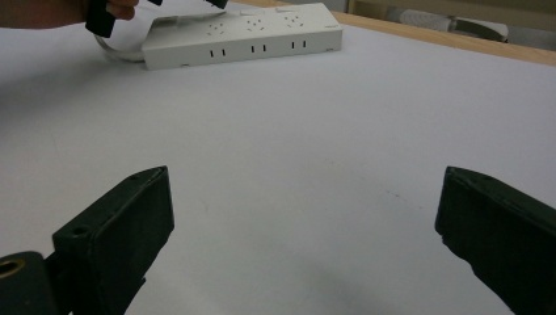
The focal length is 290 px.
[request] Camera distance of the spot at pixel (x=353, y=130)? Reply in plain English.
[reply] About 223 mm from the camera.
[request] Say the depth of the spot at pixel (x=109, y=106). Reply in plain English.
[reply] The depth is 260 mm.
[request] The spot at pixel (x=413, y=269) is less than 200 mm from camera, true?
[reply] Yes
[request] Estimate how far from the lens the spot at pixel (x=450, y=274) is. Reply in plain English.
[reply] I'd say 142 mm.
